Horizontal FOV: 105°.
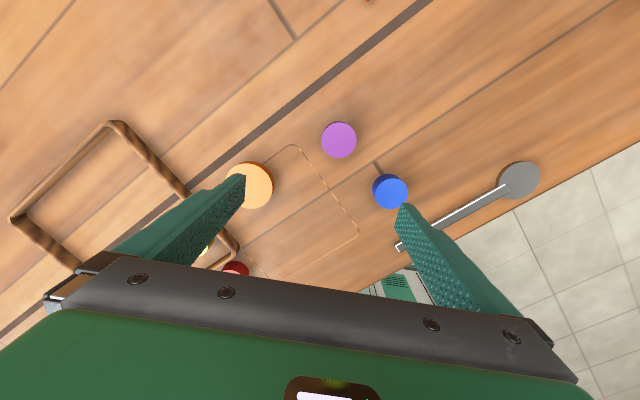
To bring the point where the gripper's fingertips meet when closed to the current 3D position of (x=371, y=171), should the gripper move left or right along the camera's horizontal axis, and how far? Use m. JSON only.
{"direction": "right", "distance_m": 0.051}

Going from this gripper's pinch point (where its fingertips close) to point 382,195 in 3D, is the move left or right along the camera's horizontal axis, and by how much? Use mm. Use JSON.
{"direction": "right", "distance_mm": 59}

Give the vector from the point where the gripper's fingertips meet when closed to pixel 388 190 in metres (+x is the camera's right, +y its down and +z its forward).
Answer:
(0.065, -0.011, 0.035)

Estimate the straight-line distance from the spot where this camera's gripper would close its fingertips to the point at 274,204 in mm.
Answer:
81

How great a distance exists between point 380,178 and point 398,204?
31 millimetres

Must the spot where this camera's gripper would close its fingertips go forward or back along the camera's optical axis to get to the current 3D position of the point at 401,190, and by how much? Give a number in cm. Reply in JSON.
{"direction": "forward", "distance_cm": 3.5}

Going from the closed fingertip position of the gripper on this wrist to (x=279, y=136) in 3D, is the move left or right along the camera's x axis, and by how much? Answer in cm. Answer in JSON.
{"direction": "left", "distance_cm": 4.2}

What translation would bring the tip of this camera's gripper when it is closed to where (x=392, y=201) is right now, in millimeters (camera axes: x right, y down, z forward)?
(70, 0, 39)

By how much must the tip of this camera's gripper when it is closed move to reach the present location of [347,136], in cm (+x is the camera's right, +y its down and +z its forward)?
(2.3, -5.9, 1.7)

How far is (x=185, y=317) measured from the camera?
0.195ft

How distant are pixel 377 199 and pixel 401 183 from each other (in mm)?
27

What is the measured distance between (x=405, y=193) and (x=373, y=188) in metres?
0.031

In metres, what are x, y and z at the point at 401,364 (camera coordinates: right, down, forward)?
(0.019, 0.038, 0.057)

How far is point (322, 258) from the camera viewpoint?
294 mm

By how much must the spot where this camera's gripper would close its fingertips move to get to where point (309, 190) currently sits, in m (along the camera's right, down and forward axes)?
(-0.013, -0.012, 0.055)

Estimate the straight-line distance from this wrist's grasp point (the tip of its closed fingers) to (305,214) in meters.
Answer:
0.069

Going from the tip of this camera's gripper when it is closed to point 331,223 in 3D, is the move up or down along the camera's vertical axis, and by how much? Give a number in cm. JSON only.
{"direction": "down", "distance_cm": 2.5}

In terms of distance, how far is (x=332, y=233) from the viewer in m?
0.282

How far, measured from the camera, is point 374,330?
6.6 centimetres

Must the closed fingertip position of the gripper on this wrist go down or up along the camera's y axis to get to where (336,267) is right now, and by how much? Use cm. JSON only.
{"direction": "down", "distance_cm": 7.9}
